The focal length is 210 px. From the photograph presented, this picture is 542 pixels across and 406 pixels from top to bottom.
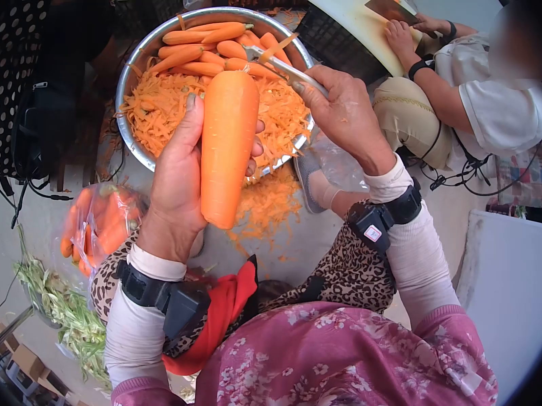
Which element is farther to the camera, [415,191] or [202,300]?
[415,191]

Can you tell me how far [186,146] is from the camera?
14.8 centimetres

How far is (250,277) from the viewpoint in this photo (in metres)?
0.405

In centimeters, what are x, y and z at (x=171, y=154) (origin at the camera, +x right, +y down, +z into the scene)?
(-7.5, -3.7, 14.2)

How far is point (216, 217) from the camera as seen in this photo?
167 mm

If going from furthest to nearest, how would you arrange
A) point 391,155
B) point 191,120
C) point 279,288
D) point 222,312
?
point 279,288 > point 222,312 > point 391,155 > point 191,120

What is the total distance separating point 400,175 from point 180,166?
0.689 ft

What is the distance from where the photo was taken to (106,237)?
0.374 meters

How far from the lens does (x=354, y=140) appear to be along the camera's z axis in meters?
0.187

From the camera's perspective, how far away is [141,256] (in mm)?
158

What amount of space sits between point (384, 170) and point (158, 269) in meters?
0.239

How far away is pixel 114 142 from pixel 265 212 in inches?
22.06

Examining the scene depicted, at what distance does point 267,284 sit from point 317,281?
27.9 centimetres

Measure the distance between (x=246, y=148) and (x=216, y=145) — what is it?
0.025m

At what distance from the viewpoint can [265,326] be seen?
0.265m

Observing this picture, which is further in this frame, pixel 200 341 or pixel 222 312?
pixel 222 312

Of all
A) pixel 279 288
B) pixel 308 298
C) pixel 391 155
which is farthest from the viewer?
pixel 279 288

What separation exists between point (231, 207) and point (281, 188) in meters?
0.495

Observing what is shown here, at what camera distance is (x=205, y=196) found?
0.166m

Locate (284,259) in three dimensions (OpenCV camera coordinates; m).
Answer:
(0.046, 0.194, 0.692)

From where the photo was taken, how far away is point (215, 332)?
0.929 feet

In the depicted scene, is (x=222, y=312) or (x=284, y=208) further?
(x=284, y=208)

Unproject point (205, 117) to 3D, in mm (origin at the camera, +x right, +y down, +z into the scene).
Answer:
(-53, -69, 153)
